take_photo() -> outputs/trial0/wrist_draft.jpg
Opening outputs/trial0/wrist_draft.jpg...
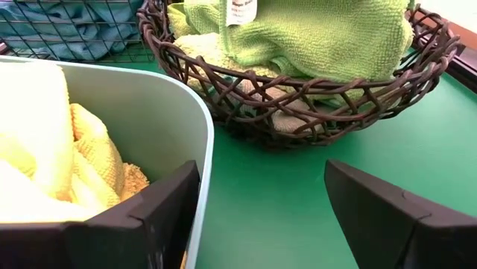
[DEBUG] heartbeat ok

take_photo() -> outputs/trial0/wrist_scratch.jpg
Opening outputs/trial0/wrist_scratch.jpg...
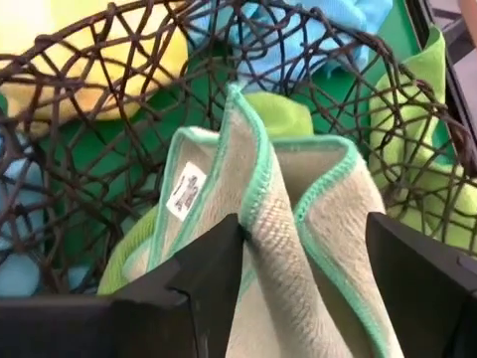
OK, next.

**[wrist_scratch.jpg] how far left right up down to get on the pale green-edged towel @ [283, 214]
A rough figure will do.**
Left by 7 mm / up by 9 mm

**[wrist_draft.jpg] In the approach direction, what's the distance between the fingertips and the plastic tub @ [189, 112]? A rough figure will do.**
~33 mm

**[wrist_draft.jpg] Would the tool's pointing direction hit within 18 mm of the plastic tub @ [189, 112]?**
No

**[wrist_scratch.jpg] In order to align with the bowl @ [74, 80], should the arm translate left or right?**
Left

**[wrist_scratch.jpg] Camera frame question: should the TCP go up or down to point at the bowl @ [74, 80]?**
Up

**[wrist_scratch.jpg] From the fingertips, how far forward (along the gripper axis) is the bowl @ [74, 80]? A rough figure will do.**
~91 mm

